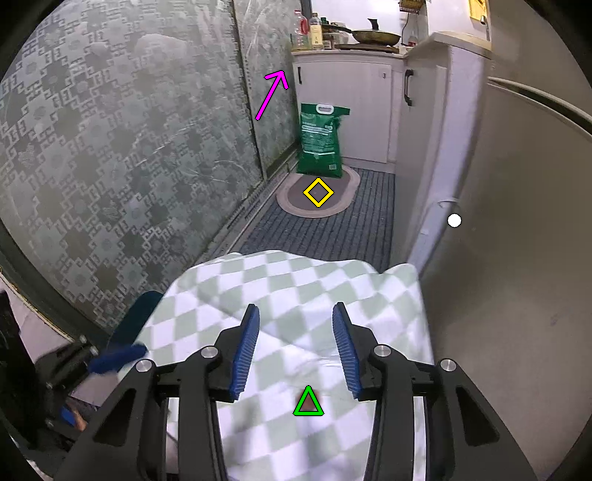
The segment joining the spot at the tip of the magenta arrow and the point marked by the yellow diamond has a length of 71.8 cm.
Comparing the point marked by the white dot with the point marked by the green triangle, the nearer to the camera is the point marked by the green triangle.
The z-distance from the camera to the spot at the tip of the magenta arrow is 95.4 cm.
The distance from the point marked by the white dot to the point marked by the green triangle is 37.5 cm.
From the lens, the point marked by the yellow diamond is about 114.0 cm away.
